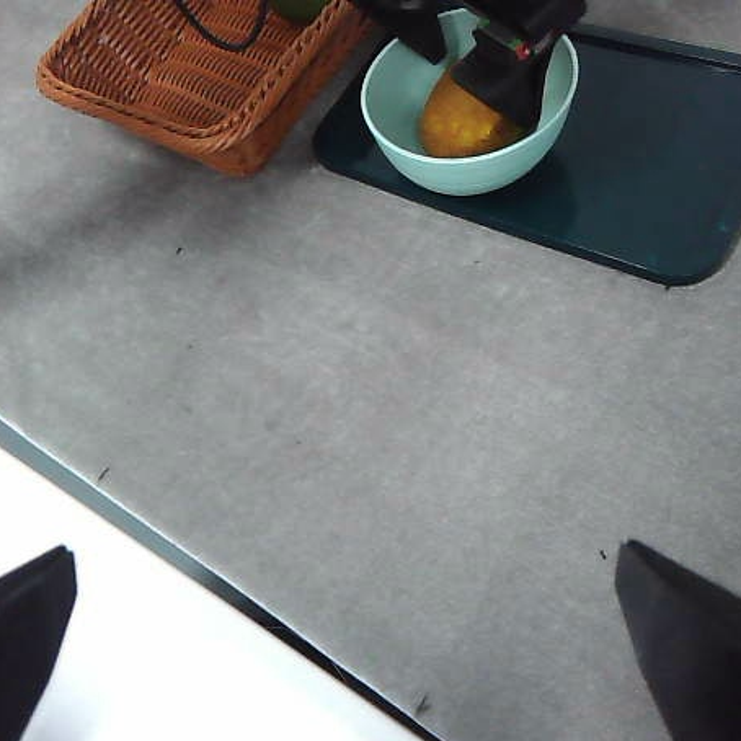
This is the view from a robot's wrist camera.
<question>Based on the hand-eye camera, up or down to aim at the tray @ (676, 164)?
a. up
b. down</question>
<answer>a</answer>
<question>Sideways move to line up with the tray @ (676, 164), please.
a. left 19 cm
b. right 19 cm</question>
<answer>b</answer>
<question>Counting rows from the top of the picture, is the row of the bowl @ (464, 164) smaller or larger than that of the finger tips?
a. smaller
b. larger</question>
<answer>a</answer>
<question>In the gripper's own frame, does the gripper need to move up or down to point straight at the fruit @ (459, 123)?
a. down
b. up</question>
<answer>b</answer>
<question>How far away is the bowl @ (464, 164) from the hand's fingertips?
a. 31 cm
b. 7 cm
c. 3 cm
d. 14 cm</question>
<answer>a</answer>
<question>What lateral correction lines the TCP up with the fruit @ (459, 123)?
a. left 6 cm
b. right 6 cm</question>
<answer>b</answer>
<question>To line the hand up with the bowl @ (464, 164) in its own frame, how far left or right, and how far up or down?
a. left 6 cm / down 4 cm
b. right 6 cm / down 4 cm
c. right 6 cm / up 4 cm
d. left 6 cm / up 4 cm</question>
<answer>c</answer>
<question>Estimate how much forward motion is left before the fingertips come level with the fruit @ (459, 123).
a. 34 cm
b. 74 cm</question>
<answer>a</answer>
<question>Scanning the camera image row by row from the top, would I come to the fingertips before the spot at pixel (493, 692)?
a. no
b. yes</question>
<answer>b</answer>
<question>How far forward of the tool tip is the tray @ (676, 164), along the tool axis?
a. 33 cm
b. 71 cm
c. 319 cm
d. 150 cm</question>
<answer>a</answer>
